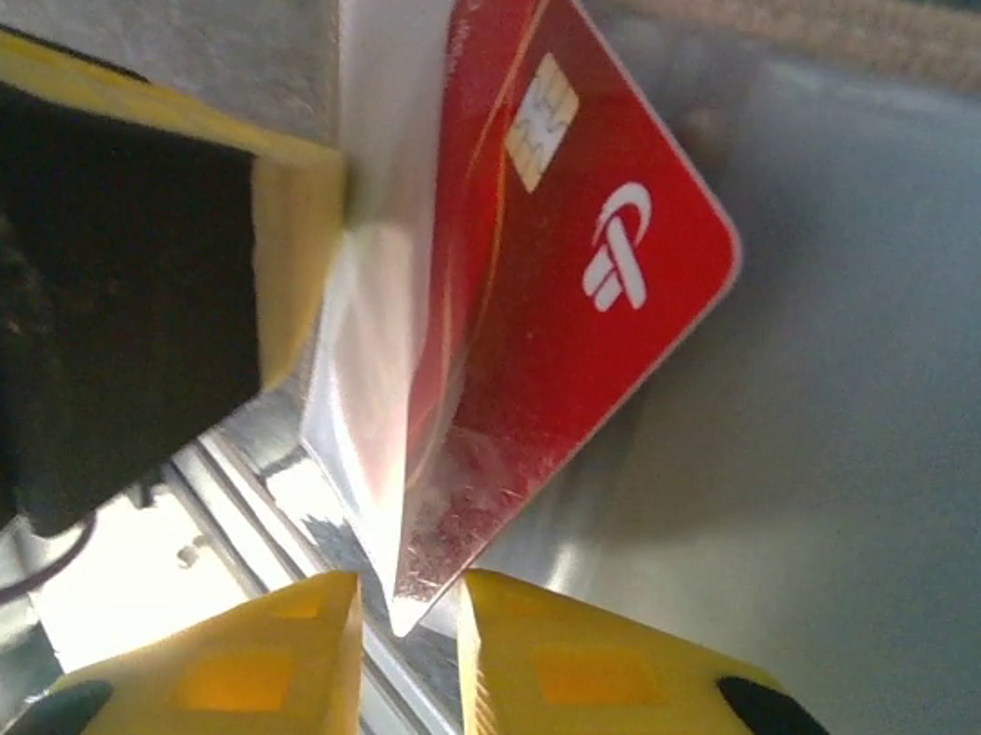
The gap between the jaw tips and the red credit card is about 5.2 cm.
